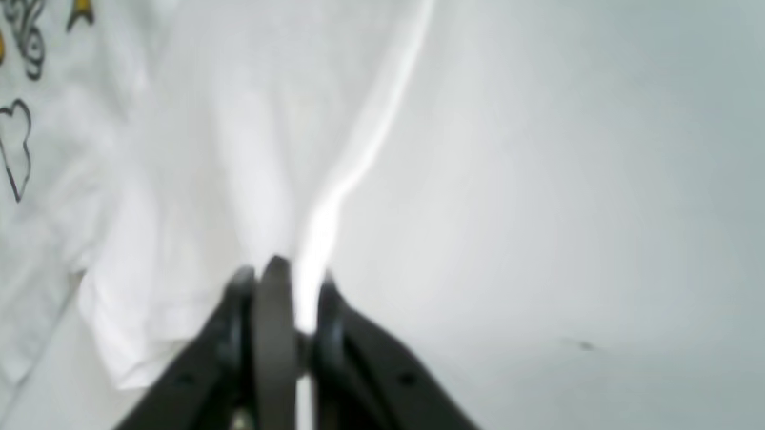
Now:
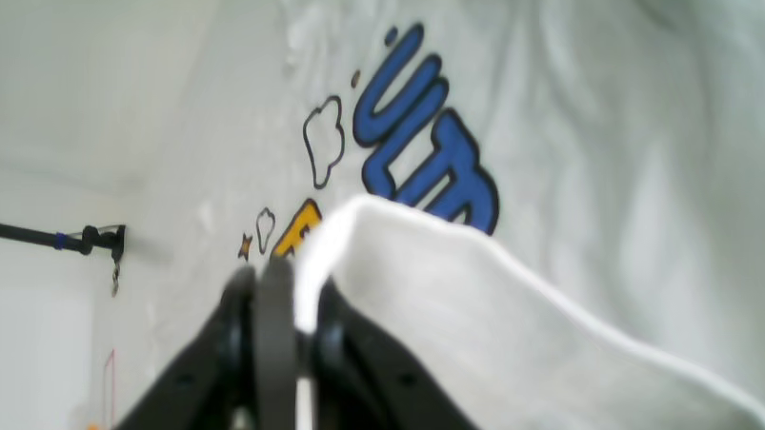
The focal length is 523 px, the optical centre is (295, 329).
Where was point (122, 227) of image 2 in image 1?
out of view
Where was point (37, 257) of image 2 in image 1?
out of view
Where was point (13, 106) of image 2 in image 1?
out of view
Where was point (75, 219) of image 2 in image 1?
out of view
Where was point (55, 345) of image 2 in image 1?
out of view
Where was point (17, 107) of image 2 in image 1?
out of view
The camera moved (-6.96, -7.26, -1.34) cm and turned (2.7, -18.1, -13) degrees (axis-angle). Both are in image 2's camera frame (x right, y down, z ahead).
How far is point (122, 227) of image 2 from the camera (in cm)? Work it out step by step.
In image 1: out of view, so can't triangulate
Estimated depth: about 110.3 cm
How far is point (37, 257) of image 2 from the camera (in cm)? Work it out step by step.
In image 1: out of view, so can't triangulate
Estimated depth: about 122.1 cm
